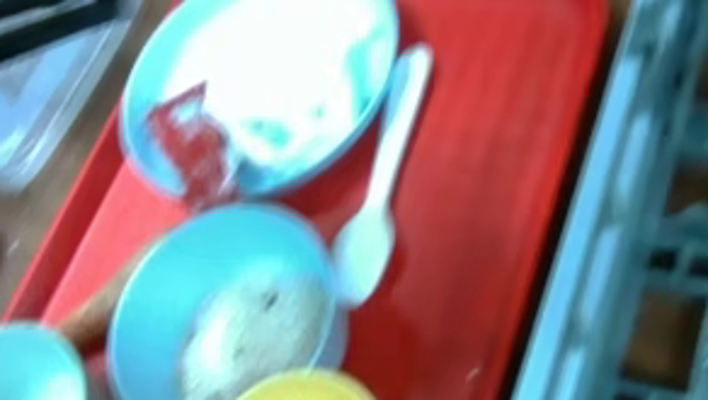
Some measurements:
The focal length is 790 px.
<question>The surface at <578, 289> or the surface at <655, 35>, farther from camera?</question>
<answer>The more distant is the surface at <655, 35>.</answer>
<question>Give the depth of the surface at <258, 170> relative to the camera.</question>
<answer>It's roughly 46.4cm from the lens.</answer>
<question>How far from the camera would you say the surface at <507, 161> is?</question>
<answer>41.9cm from the camera.</answer>
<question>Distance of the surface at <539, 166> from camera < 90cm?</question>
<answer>Yes.</answer>
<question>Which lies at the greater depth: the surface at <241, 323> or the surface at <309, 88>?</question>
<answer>I think the surface at <309, 88>.</answer>
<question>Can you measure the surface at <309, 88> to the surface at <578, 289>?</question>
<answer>My estimate is 27.1cm.</answer>
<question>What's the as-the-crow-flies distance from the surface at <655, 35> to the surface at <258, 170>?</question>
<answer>Roughly 23.6cm in a straight line.</answer>
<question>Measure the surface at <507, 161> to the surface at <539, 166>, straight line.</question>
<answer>1.8cm or so.</answer>
